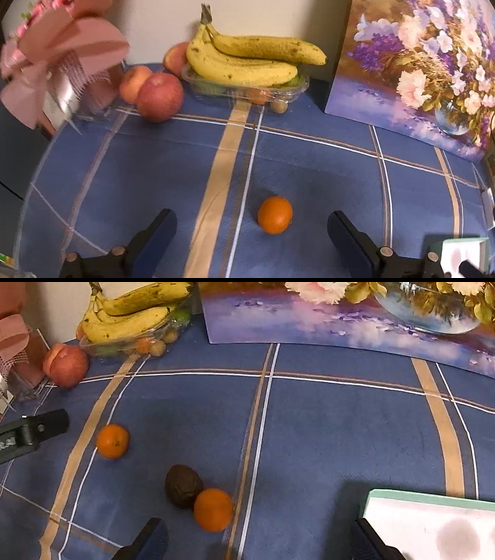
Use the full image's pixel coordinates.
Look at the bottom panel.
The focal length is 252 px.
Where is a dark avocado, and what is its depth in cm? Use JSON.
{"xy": [183, 485], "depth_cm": 20.6}
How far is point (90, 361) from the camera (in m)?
0.376
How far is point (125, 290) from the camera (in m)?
0.348
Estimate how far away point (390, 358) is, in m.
0.288
